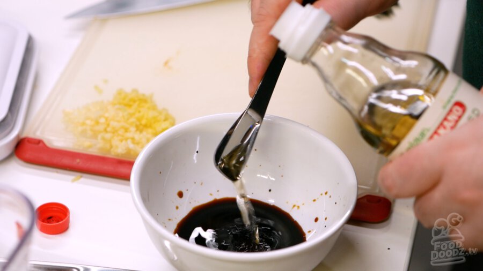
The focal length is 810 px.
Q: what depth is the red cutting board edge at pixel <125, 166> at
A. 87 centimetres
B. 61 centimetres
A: B.
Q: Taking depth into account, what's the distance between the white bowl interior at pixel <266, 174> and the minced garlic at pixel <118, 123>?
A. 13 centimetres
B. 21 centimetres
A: A.
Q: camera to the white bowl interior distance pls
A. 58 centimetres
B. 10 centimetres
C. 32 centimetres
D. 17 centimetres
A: A.
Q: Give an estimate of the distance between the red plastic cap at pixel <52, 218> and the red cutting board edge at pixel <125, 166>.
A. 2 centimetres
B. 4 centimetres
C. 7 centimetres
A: C.
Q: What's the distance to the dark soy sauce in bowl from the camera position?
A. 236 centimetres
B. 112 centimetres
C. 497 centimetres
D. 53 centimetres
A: D.
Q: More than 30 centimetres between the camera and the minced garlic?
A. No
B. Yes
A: B.
